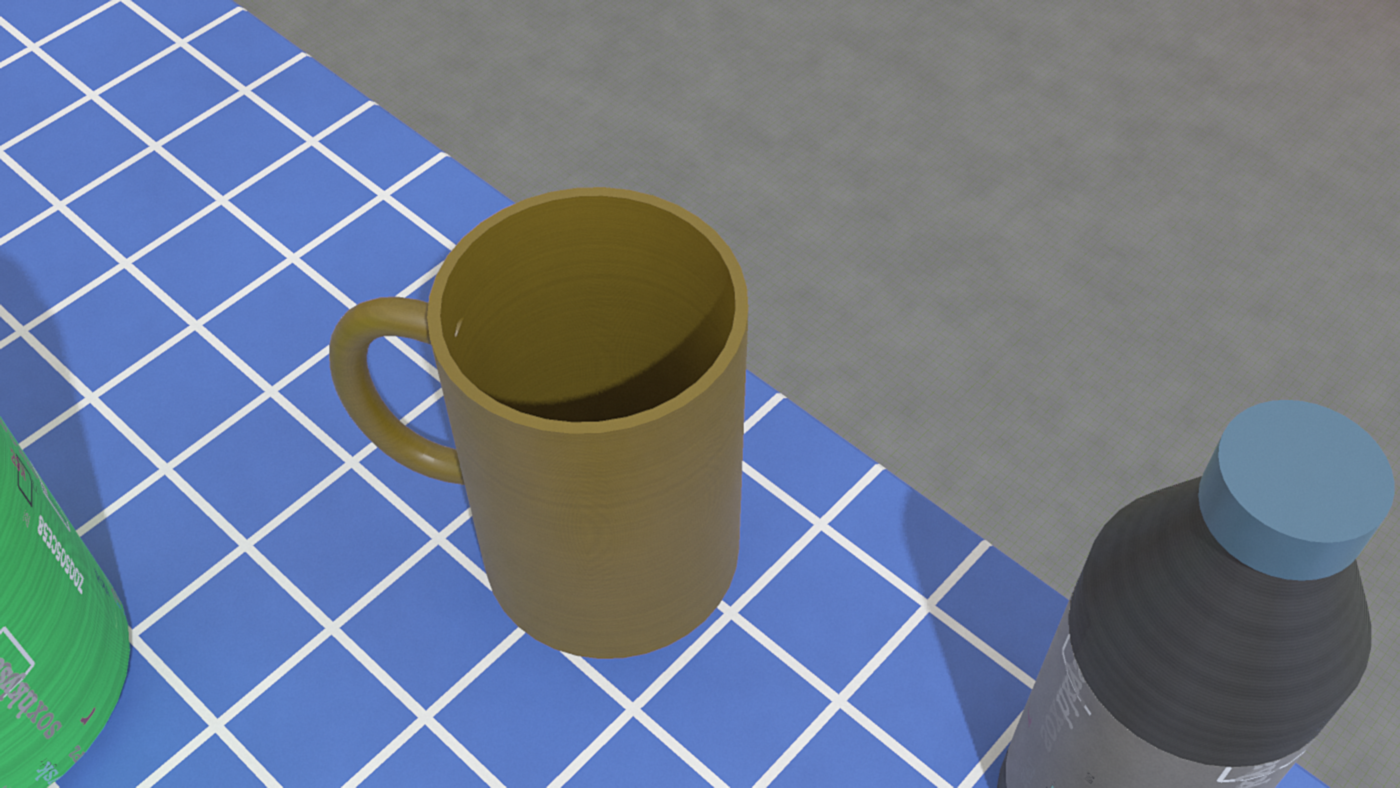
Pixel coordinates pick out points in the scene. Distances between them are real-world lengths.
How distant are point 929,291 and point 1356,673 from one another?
1.445 metres

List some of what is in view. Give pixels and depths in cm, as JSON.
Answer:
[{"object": "bottle", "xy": [1214, 617], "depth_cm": 27.2}]

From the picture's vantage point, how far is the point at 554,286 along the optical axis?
1.283ft

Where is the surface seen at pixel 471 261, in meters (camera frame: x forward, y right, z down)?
(0.361, -0.056, -0.032)

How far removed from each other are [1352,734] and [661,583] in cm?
121.1

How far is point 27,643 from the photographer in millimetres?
351

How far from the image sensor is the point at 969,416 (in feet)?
5.269

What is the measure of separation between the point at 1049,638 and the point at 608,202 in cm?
17.5

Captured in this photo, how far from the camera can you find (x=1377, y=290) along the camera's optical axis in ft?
5.617

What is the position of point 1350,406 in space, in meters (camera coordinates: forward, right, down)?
(1.613, 0.713, 0.014)

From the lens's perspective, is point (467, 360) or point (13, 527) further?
point (467, 360)

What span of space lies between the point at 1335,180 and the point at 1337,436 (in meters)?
1.716

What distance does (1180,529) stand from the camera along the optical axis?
27.7 centimetres

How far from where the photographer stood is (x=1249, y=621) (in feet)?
0.883

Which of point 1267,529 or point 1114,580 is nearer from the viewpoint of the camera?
point 1267,529

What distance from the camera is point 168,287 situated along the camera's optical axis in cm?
49.4

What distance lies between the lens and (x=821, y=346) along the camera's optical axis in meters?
1.664

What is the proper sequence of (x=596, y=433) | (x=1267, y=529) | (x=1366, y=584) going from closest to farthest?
(x=1267, y=529) < (x=596, y=433) < (x=1366, y=584)
